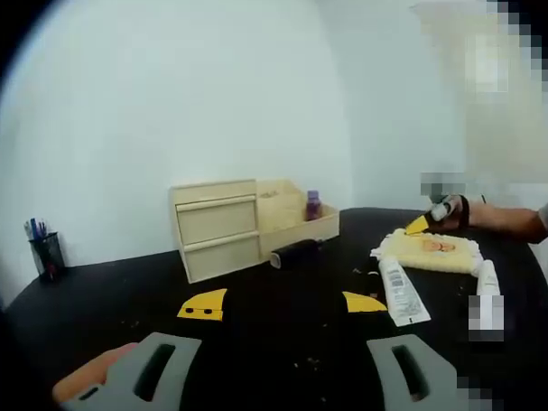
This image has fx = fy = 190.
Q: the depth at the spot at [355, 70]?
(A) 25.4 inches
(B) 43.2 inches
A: A
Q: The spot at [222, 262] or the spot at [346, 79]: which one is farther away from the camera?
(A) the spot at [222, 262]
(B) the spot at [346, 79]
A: B
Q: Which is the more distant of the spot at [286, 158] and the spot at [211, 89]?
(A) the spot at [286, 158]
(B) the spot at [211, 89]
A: A
